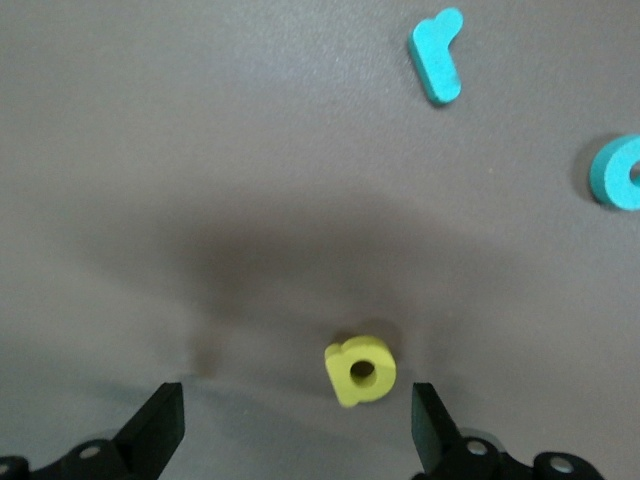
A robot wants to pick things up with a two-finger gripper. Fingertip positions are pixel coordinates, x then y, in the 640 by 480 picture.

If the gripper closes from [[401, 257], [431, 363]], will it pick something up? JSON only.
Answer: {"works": false, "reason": "misses"}

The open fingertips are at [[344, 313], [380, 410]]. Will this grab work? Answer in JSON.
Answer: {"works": true}

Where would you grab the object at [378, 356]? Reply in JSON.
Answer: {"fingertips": [[304, 380], [420, 347]]}

